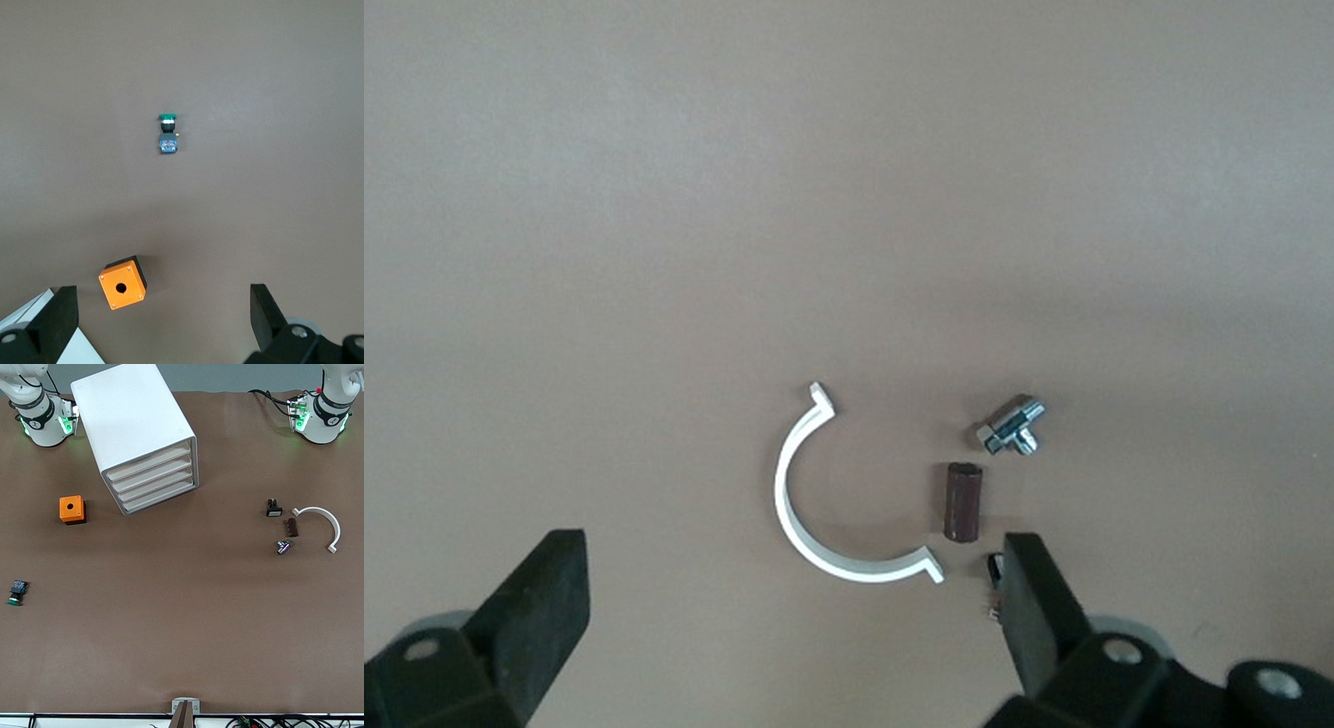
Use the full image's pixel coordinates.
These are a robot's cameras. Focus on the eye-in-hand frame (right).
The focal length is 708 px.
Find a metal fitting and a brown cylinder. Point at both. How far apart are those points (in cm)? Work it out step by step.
Metal fitting: pixel (1010, 429), depth ~ 58.4 cm
Brown cylinder: pixel (962, 500), depth ~ 59.0 cm
Gap in the image plane ~ 7.2 cm
Depth gap = 59.0 - 58.4 = 0.6 cm
Straight-line distance = sqrt(gap in the image plane**2 + depth gap**2) = sqrt(7.2**2 + 0.6**2) = 7.2 cm
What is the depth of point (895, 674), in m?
0.633
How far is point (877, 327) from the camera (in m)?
0.590
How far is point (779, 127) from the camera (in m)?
0.567
